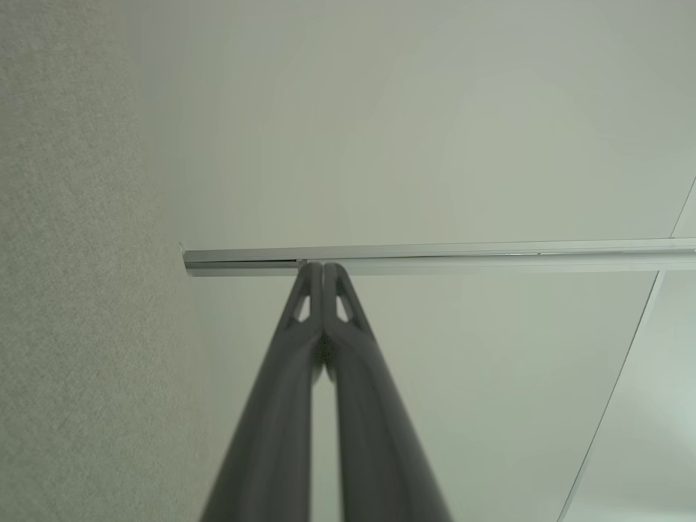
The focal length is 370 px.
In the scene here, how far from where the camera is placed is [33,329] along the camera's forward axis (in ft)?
0.598

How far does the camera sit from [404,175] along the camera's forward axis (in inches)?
26.64

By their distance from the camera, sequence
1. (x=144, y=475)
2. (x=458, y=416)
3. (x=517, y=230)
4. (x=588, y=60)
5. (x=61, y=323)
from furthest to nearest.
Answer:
1. (x=458, y=416)
2. (x=517, y=230)
3. (x=588, y=60)
4. (x=144, y=475)
5. (x=61, y=323)

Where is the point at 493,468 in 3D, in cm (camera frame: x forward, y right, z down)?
(96.8, 37.5, 53.5)

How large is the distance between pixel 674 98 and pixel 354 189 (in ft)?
1.841

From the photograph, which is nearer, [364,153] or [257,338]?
[364,153]

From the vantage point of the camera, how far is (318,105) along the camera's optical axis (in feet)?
1.993

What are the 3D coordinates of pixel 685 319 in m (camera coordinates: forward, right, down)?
(0.773, 0.706, 0.123)

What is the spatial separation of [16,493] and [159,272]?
202mm

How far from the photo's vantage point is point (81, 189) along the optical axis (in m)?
0.225

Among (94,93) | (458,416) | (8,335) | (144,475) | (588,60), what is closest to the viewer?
(8,335)

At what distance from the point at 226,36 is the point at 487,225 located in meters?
0.576

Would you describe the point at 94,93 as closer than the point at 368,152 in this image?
Yes

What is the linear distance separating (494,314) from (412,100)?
45.6 centimetres

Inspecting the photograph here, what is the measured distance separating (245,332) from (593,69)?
0.837 metres

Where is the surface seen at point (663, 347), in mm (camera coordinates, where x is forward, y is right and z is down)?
(803, 683, 187)

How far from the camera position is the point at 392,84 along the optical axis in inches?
23.50

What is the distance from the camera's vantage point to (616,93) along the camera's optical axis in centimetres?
61.4

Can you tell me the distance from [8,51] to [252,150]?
0.481 metres

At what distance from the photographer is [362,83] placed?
594mm

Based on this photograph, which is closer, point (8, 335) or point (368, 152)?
point (8, 335)

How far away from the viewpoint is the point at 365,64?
1.902ft

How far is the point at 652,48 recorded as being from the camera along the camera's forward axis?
1.886ft
